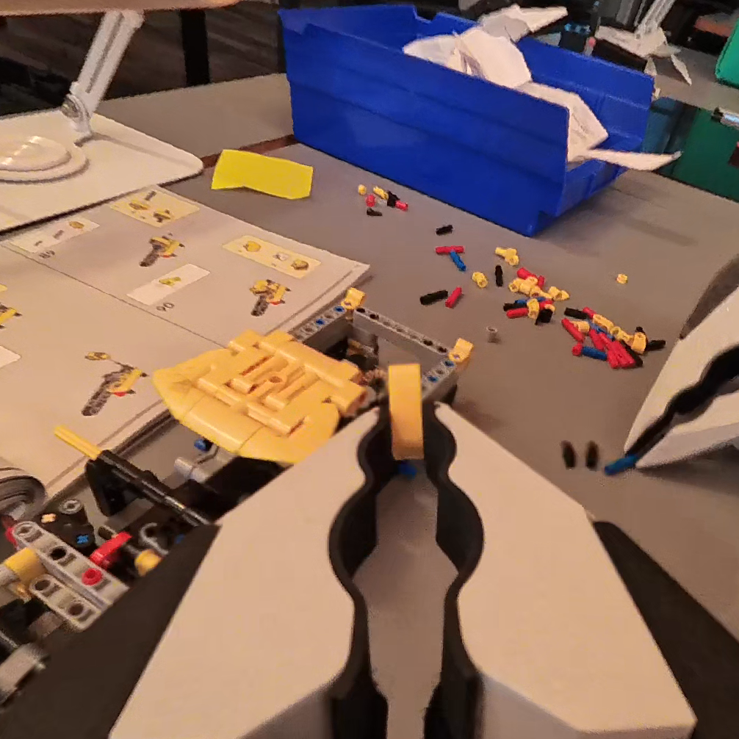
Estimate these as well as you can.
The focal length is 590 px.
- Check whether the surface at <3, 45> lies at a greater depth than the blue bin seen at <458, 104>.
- yep
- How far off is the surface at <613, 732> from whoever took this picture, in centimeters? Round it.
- 6 cm
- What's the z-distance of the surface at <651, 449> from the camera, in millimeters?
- 288 mm
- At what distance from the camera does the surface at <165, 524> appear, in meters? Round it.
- 0.20 m
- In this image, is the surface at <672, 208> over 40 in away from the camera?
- nope
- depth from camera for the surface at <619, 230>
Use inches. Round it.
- 22 in
